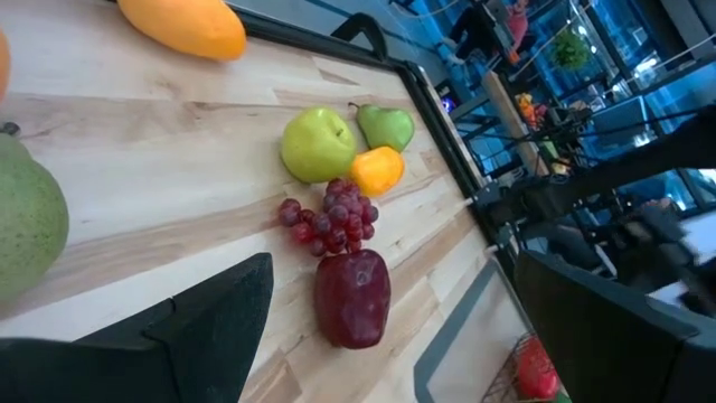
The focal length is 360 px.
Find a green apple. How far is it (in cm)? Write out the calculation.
Position in the image: (319, 140)
Opposite edges: (285, 162), (350, 129)
Apparent size = √((350 - 285)² + (162 - 129)²) = 73 px
Physical size ≈ 7.5 cm
Distance from the camera = focal length · physical size / apparent size = 360 · 7.5 / 73 = 37.0 cm
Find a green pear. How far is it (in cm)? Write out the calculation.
Position in the image: (386, 123)
Opposite edges: (359, 125), (413, 131)
Apparent size = √((413 - 359)² + (131 - 125)²) = 54 px
Physical size ≈ 7.8 cm
Distance from the camera = focal length · physical size / apparent size = 360 · 7.8 / 54 = 52.0 cm
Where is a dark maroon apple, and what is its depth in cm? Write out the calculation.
Position in the image: (351, 291)
Opposite edges: (352, 253), (352, 348)
Apparent size = 348 - 253 = 95 px
Physical size ≈ 7.8 cm
Distance from the camera = focal length · physical size / apparent size = 360 · 7.8 / 95 = 29.6 cm
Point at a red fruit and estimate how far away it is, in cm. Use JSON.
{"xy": [302, 233], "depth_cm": 32.7}
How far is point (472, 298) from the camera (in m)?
0.573
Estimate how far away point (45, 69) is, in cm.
23.9
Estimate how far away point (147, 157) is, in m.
0.267
